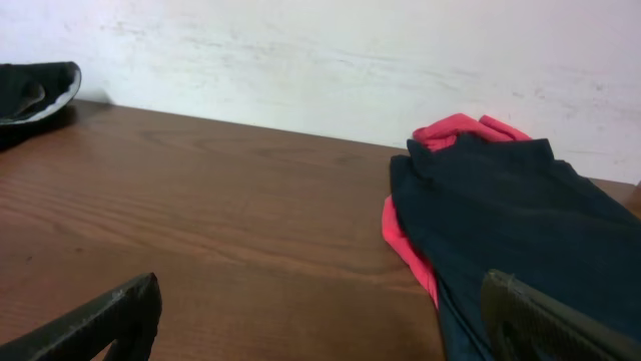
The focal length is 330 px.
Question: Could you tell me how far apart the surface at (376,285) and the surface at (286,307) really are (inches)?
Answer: That's roughly 3.6 inches.

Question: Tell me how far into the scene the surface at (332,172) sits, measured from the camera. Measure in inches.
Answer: Roughly 19.8 inches from the viewpoint.

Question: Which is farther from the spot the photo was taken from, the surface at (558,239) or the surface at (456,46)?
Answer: the surface at (456,46)

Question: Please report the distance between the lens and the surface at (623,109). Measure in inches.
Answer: Its depth is about 20.8 inches.

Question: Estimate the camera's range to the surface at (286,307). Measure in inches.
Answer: Looks like 11.3 inches.

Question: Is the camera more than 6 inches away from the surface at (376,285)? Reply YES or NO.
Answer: YES.

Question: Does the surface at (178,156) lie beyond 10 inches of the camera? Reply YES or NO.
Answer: YES.

